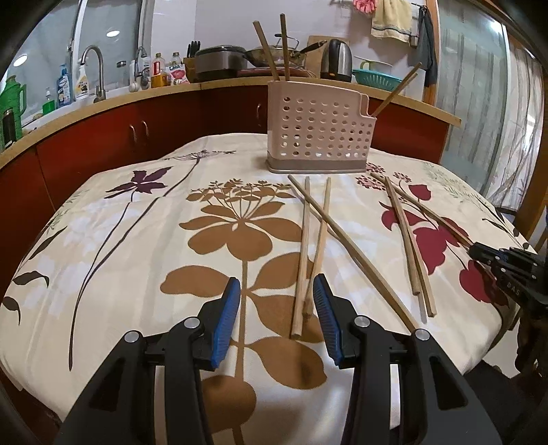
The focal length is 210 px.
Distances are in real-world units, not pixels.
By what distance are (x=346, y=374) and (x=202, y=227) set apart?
188 millimetres

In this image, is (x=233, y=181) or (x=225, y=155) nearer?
(x=233, y=181)

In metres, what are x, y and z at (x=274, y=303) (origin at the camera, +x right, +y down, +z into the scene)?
(0.000, 0.054, 0.148)

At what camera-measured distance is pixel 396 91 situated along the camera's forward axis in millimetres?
244

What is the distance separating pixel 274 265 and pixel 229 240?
0.173ft

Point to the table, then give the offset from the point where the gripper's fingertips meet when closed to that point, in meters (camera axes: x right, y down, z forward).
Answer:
[113, 239], offset (-0.187, -0.024, 0.059)

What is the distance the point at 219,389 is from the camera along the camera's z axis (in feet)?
0.31

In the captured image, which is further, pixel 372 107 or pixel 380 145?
pixel 380 145

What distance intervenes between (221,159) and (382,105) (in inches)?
12.26

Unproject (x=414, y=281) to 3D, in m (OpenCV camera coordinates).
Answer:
(0.129, 0.047, 0.160)

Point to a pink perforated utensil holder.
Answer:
(318,132)

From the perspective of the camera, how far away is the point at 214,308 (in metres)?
0.08

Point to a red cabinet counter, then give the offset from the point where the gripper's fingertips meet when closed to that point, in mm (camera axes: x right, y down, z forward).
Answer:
(137,130), offset (-512, -406, 459)

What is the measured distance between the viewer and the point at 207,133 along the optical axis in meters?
0.95

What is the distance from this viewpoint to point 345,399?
0.295 feet

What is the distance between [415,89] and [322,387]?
4.033 feet

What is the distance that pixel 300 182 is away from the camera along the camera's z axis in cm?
30.4

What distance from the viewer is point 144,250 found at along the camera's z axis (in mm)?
181

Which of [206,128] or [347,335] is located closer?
[347,335]

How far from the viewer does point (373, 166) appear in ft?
1.29
